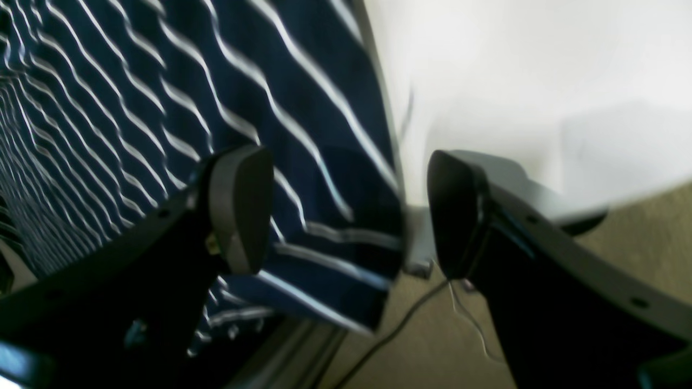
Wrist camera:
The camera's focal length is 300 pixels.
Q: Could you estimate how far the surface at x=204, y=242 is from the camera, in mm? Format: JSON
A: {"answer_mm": 79}
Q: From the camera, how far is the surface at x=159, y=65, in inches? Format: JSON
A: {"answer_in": 7.1}
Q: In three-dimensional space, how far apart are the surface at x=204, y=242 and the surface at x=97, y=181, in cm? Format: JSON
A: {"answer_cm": 27.2}
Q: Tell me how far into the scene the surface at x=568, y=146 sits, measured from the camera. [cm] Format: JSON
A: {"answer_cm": 10.5}
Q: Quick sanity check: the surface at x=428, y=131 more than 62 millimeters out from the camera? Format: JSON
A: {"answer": true}
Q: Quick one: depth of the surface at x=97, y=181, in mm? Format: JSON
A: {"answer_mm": 270}
